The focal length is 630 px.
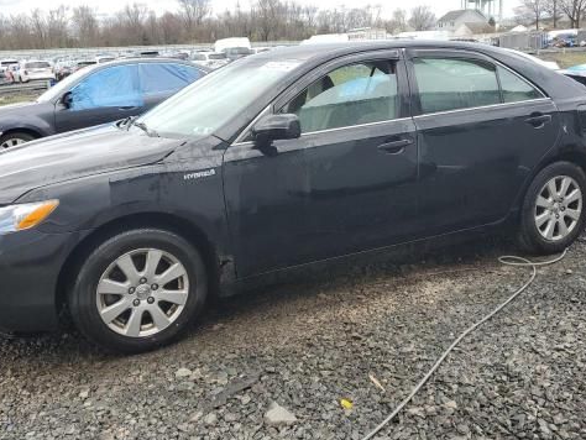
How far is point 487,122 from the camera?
432 cm

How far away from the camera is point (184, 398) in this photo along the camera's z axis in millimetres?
3117

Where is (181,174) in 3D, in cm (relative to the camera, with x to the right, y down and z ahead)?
(-62, -25, 348)

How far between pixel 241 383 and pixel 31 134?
6.48 meters

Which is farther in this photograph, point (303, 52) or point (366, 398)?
point (303, 52)

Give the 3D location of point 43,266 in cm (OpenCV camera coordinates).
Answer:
(-128, 24, 324)

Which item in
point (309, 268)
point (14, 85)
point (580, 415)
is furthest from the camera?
point (14, 85)

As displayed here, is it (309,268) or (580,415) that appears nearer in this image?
(580,415)

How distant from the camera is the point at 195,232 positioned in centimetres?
358

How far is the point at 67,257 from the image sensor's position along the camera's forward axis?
3.29 m

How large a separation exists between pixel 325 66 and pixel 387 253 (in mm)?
1283

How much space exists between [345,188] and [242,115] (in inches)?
30.2

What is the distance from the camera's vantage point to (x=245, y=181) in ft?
11.8

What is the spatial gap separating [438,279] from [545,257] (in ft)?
3.10

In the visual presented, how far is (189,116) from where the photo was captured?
4114mm

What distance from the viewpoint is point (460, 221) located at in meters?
4.35

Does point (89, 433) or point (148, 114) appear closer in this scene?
point (89, 433)

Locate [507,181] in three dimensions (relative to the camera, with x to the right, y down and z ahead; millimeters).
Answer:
(1523, -277, 4443)

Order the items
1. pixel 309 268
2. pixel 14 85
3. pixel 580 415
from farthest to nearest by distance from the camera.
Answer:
pixel 14 85 → pixel 309 268 → pixel 580 415

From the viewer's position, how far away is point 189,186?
3490 millimetres

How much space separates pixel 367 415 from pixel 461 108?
7.63 ft

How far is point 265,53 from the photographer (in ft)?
14.8

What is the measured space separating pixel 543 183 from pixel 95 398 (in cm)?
336
